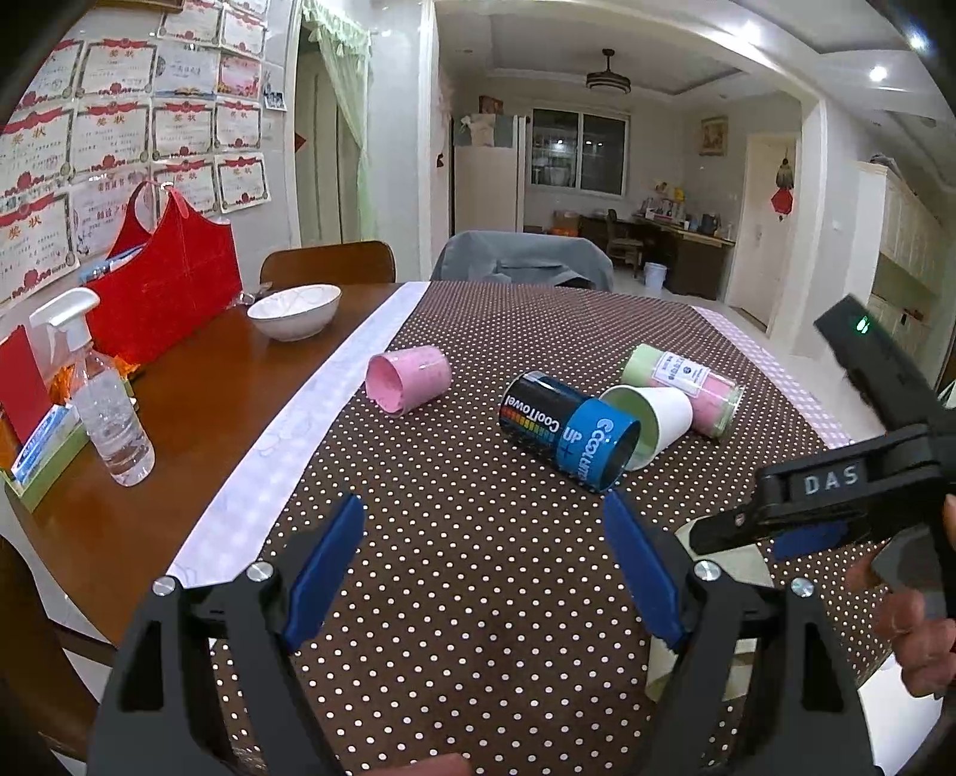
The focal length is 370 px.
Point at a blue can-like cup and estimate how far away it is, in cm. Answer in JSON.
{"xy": [559, 424], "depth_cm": 27.8}
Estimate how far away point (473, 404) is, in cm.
39.2
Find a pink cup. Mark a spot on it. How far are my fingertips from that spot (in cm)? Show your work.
Where the fingertips would meet: at (480, 496), depth ≈ 13.1 cm
Pink cup: at (410, 378), depth ≈ 34.6 cm
Forward = object depth − fingertip depth = 34.6 − 13.1 = 21.5 cm
Right of the fingertips ≈ -6.8 cm
Down from the fingertips ≈ -5.6 cm
Distance = √(forward² + right² + down²) = √(21.5² + (-6.8)² + (-5.6)²) = 23.2 cm
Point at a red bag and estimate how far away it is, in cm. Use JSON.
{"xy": [180, 281], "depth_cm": 54.8}
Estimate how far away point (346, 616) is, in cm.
18.9
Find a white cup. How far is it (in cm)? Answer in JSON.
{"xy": [665, 413], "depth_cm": 28.0}
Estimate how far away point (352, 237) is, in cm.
213.0
